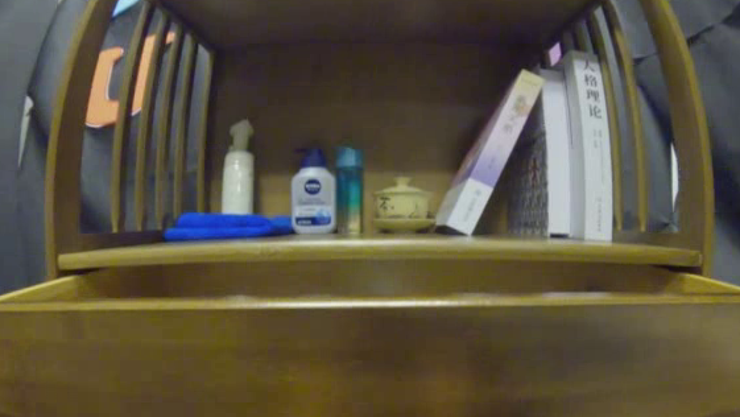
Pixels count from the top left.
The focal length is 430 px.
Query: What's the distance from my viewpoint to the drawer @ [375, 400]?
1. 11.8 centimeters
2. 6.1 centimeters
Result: 1.
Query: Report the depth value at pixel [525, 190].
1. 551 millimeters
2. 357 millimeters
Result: 1.
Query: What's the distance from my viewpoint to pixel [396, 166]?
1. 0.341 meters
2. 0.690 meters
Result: 2.
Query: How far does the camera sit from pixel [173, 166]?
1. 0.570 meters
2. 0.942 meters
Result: 1.
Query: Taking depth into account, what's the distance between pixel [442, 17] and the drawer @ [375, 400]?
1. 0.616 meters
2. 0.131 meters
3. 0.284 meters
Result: 1.
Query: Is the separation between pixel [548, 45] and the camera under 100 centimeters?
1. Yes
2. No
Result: 1.
